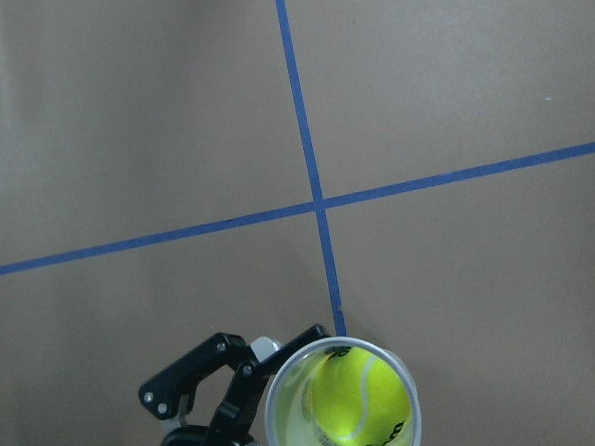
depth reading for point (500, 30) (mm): 462
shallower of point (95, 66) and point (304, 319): point (304, 319)
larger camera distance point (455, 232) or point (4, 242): point (4, 242)
